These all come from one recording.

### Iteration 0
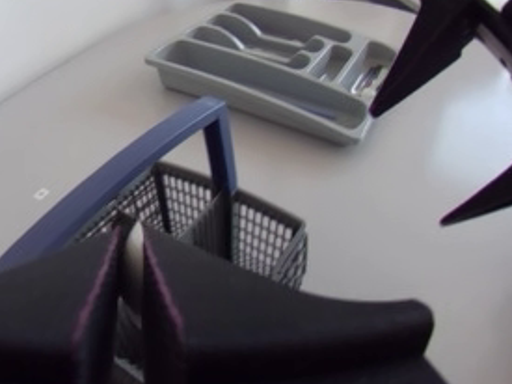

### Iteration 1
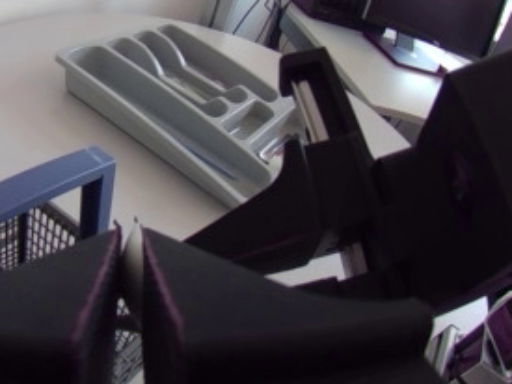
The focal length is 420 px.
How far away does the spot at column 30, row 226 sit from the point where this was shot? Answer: 29.6 cm or so.
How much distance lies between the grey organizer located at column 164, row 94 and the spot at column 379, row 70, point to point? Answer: Around 80.6 cm, point to point.
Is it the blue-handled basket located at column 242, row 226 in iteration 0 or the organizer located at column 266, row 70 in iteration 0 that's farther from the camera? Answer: It's the organizer.
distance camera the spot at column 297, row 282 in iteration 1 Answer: About 49.0 cm.
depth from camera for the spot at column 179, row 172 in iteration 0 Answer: Close to 35.7 cm.
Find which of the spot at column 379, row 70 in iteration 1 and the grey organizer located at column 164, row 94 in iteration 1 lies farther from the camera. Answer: I think the spot at column 379, row 70 in iteration 1.
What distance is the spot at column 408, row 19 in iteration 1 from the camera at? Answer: I'd estimate 120.3 cm.
